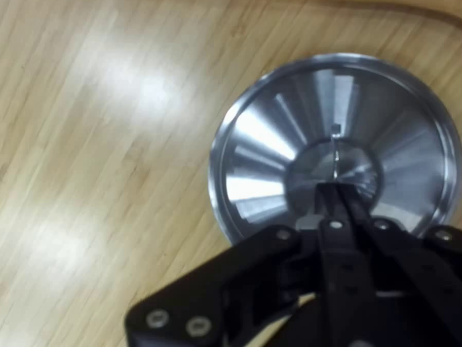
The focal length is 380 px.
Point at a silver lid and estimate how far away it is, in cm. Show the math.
Pixel: (339, 120)
Edges: (211, 150), (459, 140)
Apparent size = √((459 − 211)² + (150 − 140)²) = 248 px
True size ≈ 12.4 cm
Depth = focal length × true size / apparent size = 380 × 12.4 / 248 = 19.0 cm
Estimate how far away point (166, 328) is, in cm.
8.2
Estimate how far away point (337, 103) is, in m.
0.18
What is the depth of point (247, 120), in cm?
19.1
